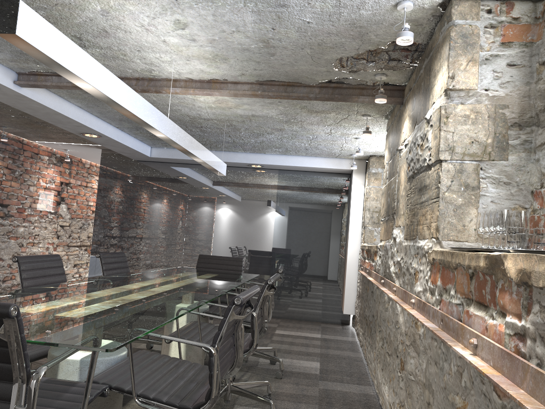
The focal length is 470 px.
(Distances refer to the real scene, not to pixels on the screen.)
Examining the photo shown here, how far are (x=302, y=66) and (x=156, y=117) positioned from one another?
3.16 ft

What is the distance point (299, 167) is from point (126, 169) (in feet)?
8.26

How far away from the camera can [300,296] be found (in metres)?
6.34

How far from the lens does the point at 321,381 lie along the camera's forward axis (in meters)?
3.61

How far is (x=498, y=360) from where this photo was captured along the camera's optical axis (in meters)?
1.11

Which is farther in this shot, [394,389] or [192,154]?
[192,154]

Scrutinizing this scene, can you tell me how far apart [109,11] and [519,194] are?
6.99 feet

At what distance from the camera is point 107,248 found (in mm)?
6712

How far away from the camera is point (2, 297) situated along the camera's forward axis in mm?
2072

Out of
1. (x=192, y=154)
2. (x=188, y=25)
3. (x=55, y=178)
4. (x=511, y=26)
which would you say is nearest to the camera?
(x=511, y=26)

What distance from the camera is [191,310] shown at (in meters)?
2.15

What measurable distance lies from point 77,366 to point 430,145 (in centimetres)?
182

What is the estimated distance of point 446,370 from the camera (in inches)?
64.1

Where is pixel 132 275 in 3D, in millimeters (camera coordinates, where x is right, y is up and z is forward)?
(-1034, -522, 3493)

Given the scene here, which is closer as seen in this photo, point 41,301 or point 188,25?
point 41,301

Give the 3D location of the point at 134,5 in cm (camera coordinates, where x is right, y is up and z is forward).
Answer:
(-68, 98, 233)

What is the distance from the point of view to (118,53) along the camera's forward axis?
3.00m

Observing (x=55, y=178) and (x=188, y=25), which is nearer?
(x=188, y=25)

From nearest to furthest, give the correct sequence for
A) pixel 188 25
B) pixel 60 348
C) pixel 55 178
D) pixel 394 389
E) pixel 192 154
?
pixel 60 348
pixel 188 25
pixel 394 389
pixel 192 154
pixel 55 178

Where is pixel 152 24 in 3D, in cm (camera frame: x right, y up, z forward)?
(-64, 97, 254)

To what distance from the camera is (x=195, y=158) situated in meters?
3.65

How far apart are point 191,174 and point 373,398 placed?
13.8 feet

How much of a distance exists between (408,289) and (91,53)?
2.42 metres
